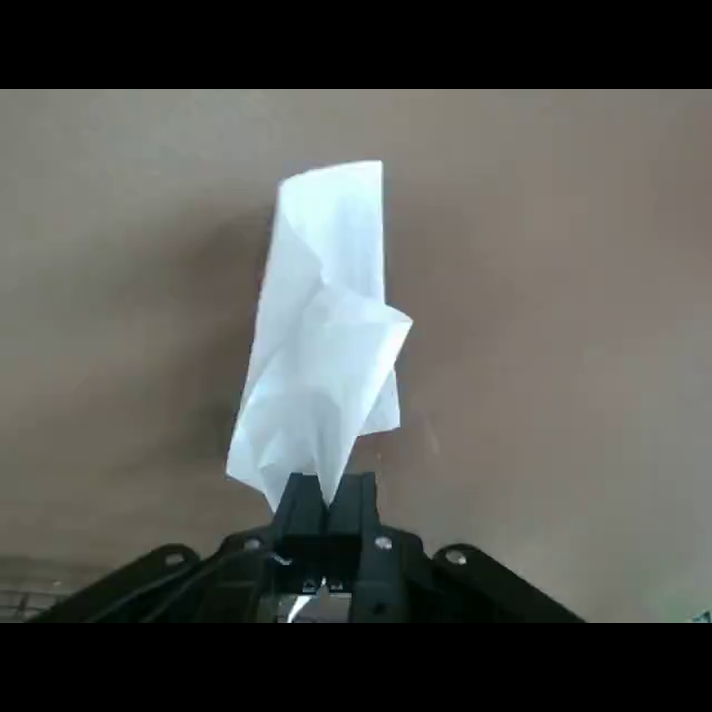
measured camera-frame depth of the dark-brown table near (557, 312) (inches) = 8.7
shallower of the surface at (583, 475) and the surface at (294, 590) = surface at (294, 590)
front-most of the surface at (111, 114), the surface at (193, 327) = surface at (111, 114)
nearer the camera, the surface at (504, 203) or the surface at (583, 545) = surface at (504, 203)
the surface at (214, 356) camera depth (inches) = 7.5
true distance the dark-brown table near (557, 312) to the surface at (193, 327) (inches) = 7.0
